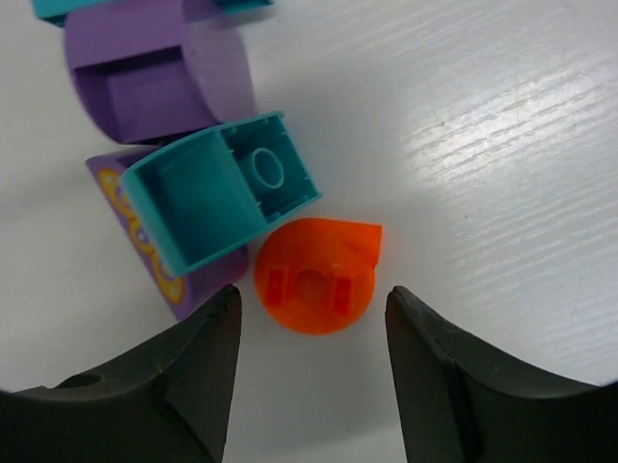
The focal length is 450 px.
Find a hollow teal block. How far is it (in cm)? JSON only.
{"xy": [217, 187], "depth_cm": 12.2}
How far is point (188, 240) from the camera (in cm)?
12.5
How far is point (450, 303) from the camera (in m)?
0.175
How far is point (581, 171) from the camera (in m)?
0.162
